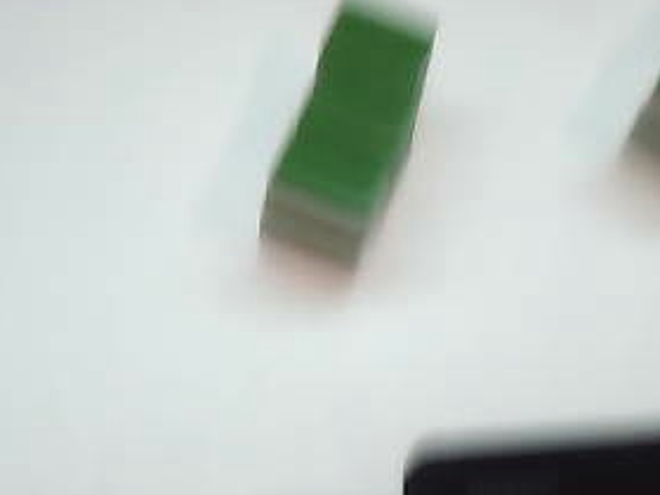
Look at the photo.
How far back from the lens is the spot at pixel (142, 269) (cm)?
Approx. 44.8 centimetres.
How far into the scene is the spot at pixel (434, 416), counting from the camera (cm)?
Approx. 43.0 centimetres.
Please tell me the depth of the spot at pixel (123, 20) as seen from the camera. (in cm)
Approx. 50.5 centimetres.
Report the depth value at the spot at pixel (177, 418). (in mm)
Approx. 420 millimetres.
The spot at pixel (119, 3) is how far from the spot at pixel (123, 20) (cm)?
Approx. 1.0 centimetres.
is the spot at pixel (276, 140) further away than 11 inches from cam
Yes.
